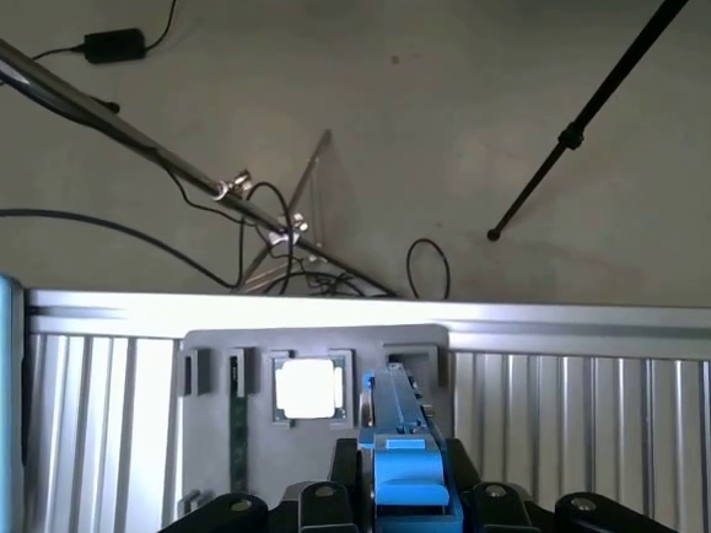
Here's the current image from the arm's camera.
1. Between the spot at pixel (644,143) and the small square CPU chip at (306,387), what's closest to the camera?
The small square CPU chip at (306,387).
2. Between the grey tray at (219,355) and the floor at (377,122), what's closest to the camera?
The grey tray.
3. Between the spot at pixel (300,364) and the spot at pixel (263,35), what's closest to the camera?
The spot at pixel (300,364).
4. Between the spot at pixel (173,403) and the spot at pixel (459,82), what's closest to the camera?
The spot at pixel (173,403).
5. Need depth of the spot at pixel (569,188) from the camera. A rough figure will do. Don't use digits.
One hundred twenty centimetres.
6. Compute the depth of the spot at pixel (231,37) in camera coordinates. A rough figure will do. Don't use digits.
One hundred thirty-six centimetres.
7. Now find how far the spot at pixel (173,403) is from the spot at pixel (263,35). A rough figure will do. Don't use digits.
One hundred twenty-three centimetres.
